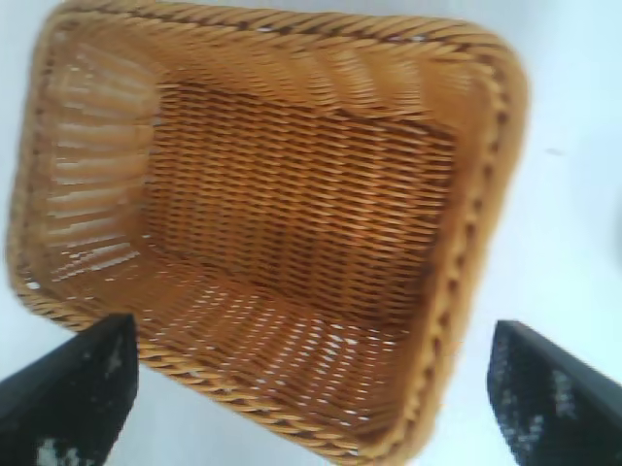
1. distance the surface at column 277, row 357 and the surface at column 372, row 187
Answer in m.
0.111 m
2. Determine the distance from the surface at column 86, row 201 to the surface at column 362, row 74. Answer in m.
0.212 m
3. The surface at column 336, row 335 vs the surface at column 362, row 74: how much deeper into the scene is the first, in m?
0.046 m
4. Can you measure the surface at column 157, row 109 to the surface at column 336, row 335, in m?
0.201 m
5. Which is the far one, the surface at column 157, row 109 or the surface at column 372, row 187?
The surface at column 157, row 109
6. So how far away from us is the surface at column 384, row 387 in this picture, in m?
0.240 m
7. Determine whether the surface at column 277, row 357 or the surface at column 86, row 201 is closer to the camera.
The surface at column 277, row 357
